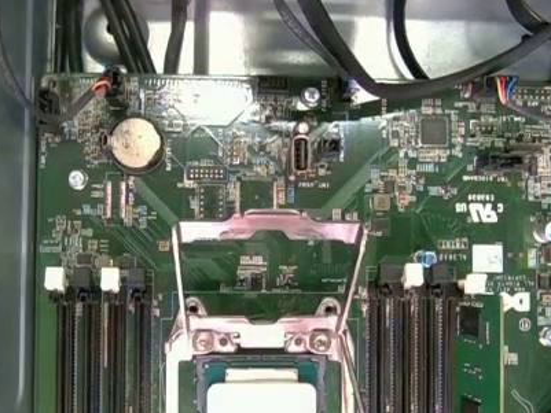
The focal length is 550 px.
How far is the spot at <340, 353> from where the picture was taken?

0.217 m

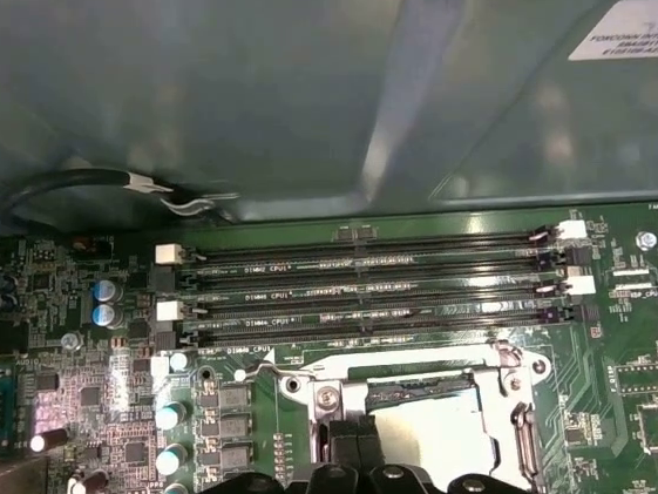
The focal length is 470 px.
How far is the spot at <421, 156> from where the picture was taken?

0.136 m

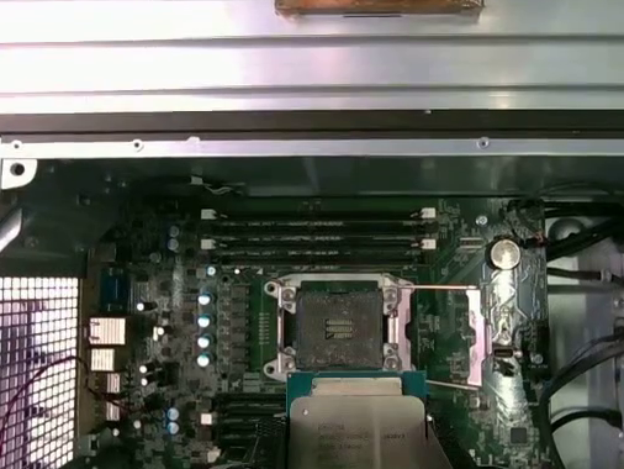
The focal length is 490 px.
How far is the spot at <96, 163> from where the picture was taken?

0.227 m

